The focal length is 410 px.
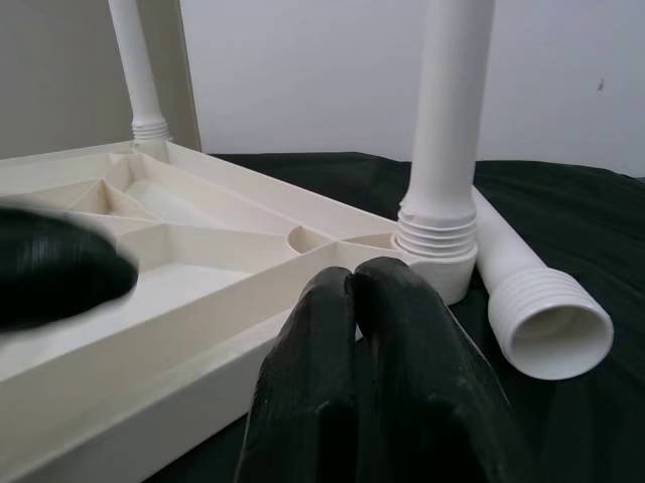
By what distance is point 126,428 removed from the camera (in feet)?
0.381

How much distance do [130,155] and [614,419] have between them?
44.6cm

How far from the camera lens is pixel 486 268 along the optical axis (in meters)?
0.209

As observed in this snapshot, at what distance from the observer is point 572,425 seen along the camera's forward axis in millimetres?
136

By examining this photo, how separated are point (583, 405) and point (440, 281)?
73 millimetres

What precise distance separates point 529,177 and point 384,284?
0.386 metres

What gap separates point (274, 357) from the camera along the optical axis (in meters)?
0.068

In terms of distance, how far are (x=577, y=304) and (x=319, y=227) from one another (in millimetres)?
135

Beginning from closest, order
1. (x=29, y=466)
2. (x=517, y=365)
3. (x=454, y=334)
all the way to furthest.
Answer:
1. (x=454, y=334)
2. (x=29, y=466)
3. (x=517, y=365)

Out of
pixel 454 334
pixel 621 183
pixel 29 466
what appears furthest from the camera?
pixel 621 183

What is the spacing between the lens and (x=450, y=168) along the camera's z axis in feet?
0.585

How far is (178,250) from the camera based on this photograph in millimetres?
243

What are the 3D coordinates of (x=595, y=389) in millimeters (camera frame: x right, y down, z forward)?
(99, 56, 148)

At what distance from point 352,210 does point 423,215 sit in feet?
0.161

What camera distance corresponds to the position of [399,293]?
0.248 feet

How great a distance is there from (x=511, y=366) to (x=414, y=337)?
0.117 meters

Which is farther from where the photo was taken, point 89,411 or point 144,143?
point 144,143

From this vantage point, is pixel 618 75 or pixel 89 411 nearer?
pixel 89 411

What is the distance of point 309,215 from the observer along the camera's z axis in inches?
9.77

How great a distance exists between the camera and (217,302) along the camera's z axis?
0.160 metres

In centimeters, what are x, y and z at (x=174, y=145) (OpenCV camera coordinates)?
(-16.1, -9.8, 44.1)

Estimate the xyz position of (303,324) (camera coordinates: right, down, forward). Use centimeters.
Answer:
(-0.3, 1.5, 6.8)

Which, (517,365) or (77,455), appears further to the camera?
(517,365)
